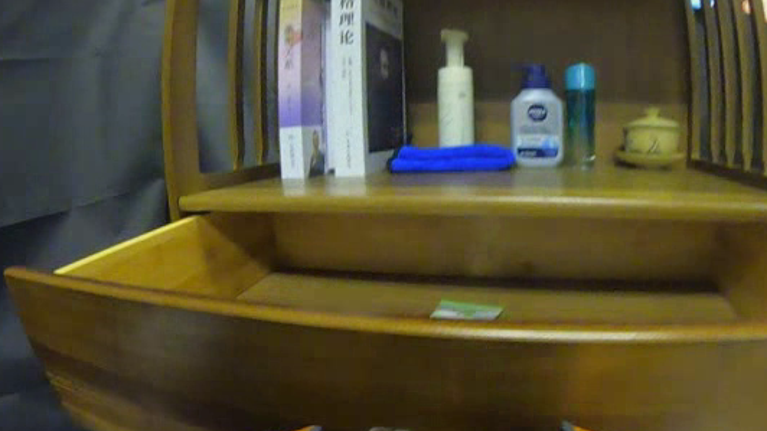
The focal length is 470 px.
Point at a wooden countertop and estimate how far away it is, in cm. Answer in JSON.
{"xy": [513, 195], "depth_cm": 33.8}
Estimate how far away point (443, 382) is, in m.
0.147
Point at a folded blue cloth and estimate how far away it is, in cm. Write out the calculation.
Location: (451, 159)
Opposite edges: (391, 160), (516, 157)
Apparent size = √((516 - 391)² + (160 - 157)²) = 125 px
Actual size ≈ 13.8 cm
Distance = focal length · actual size / apparent size = 470 · 13.8 / 125 = 51.9 cm
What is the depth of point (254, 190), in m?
0.414
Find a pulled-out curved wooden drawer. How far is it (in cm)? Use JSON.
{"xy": [499, 382], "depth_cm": 14.4}
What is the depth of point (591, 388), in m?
0.139
